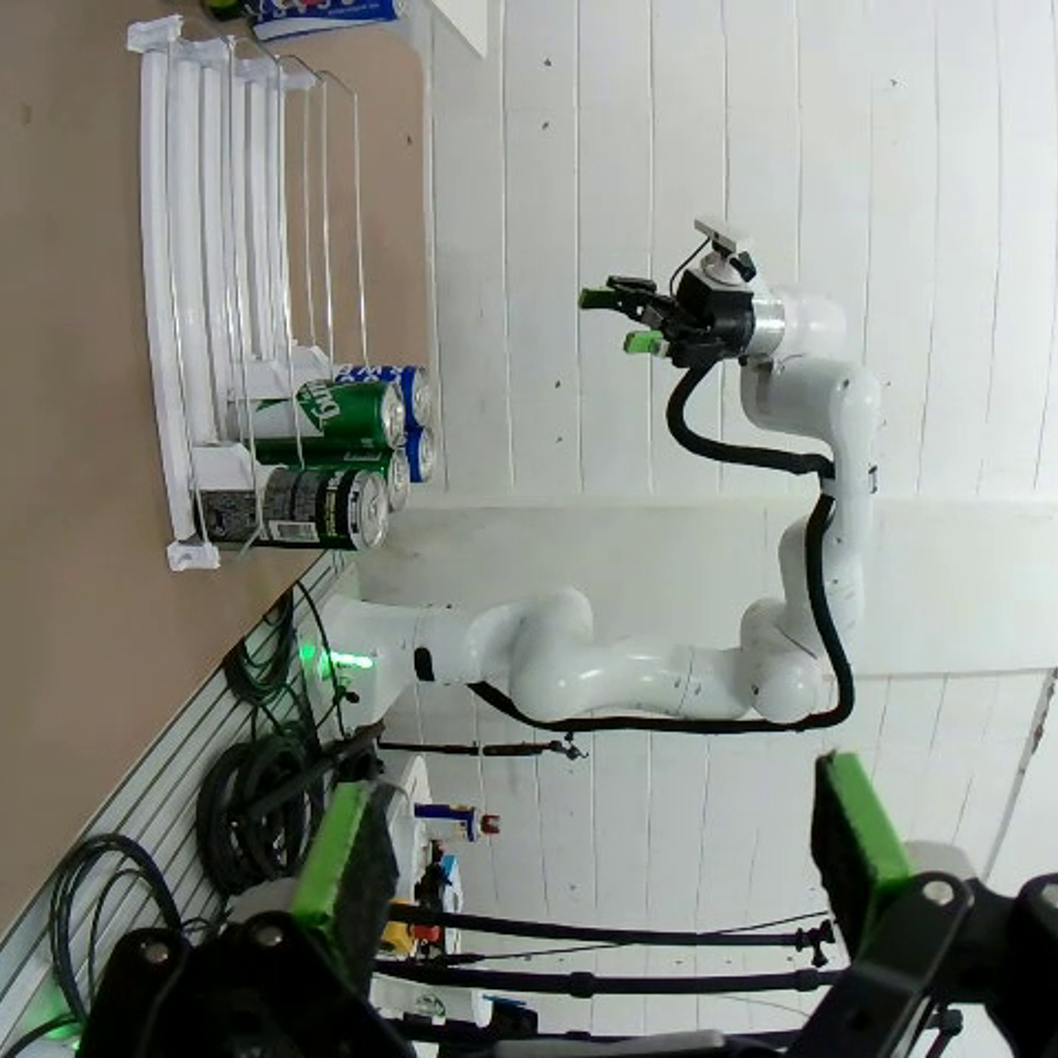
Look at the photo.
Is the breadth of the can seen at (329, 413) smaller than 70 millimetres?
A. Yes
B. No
A. Yes
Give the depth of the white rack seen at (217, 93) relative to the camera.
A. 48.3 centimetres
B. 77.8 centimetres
A. 48.3 centimetres
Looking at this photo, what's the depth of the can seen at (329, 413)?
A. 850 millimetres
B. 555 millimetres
B. 555 millimetres
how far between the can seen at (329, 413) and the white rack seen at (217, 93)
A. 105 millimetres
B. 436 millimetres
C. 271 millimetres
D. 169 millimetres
C. 271 millimetres
